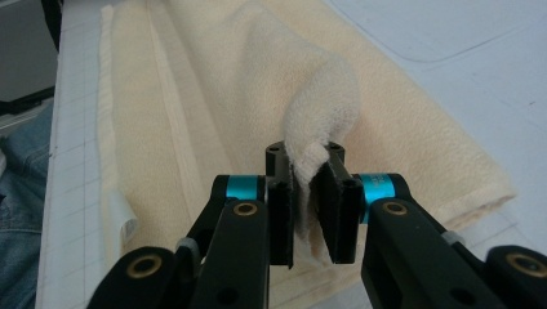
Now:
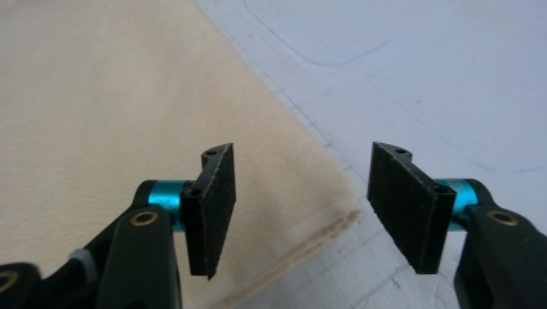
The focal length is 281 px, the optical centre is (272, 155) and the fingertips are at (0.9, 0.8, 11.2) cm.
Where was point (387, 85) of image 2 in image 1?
[492, 85]
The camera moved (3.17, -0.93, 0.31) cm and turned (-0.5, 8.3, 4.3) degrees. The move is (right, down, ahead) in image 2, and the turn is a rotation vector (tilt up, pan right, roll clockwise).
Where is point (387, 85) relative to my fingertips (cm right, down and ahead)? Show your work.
In image 1: (492, 85)
Lens distortion: small
Without the rotation = (492, 85) rotated by (0.5, -8.3, -4.3) degrees = (428, 76)
Parallax in x = 428 − 387 = 41 px
Pixels from centre = 428 − 272 = 156 px
Depth = (focal length × move right − pixels from centre × move ahead) / parallax = (281 × 3.17 − 156 × 0.31) / 41 = (890.77 − 48.36) / 41 = 842.41 / 41 = 20.5 cm
Right of the camera = (x − centre x) × depth / focal length = (387 − 272) × 20.5 / 281 = 8.4 cm
Down from the camera = (y − centre y) × depth / focal length = (85 − 155) × 20.5 / 281 = -5.1 cm
Offset = (right, down, depth) − fingertips = (8.4, -5.1, 20.5) − (0.9, 0.8, 11.2) = (7.5, -5.9, 9.3) cm
Would the fingertips close on that exact spot? no
